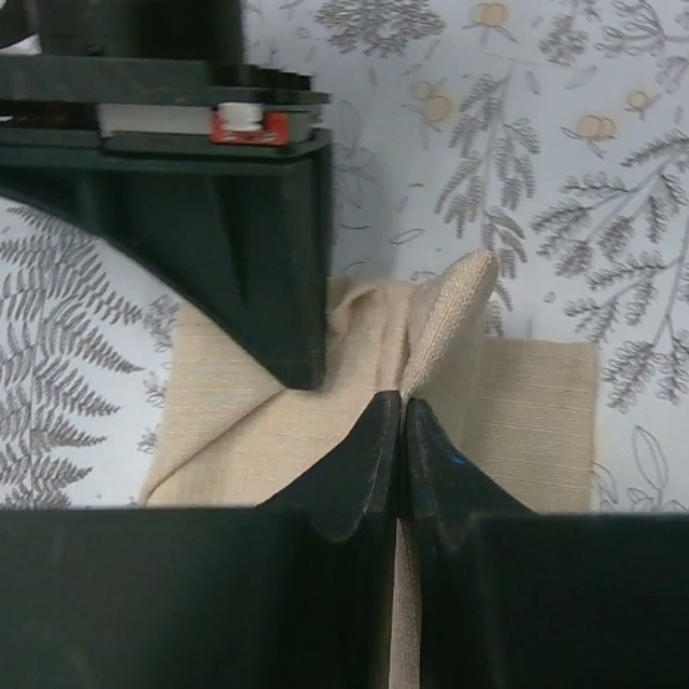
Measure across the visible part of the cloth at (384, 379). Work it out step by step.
True size ≈ 15.6 cm
Edges: (172, 376), (595, 382)
Apparent size = √((595 − 172)² + (382 − 376)²) = 423 px
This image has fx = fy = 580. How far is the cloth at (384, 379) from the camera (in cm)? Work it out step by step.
Depth = focal length × true size / apparent size = 580 × 15.6 / 423 = 21.4 cm
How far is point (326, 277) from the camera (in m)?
0.200
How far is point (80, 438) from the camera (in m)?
0.230
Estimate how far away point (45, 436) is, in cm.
23.3
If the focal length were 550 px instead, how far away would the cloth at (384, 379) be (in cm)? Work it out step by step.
Depth = focal length × true size / apparent size = 550 × 15.6 / 423 = 20.3 cm
